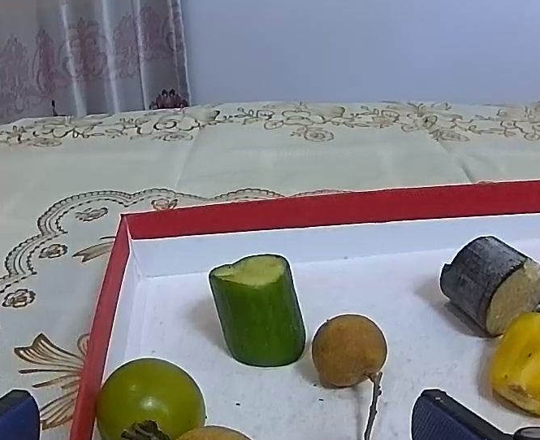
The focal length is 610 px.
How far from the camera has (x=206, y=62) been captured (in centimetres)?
133.2

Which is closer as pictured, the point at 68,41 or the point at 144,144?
the point at 144,144

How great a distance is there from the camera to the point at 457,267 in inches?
9.89

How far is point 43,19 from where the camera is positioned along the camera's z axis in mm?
1028

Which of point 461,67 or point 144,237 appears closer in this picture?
point 144,237

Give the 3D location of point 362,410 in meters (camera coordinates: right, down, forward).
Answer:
(0.034, 0.068, 0.210)

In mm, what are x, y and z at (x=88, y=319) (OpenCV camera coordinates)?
(-85, 46, 272)

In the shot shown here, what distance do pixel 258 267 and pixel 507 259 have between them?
4.06 inches

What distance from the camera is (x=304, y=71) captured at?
4.135 feet

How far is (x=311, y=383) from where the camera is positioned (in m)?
0.224

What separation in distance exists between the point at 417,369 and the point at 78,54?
42.34 inches

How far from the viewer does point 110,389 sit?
0.177 meters

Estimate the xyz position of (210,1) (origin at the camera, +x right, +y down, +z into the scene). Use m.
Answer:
(-0.124, -0.480, 1.269)

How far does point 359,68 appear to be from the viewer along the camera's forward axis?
3.978 ft

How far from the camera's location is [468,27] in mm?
1099

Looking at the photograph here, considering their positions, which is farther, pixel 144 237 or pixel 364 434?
pixel 144 237

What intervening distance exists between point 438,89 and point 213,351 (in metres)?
1.047

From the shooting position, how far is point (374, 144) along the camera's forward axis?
48.7 centimetres

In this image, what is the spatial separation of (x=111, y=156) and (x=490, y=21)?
879mm

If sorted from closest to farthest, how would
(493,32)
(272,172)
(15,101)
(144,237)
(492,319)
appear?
(492,319), (144,237), (272,172), (15,101), (493,32)

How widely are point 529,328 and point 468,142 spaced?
31.0 cm

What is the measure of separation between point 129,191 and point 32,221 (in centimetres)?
7.2

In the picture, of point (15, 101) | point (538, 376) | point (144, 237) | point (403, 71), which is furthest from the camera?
point (403, 71)
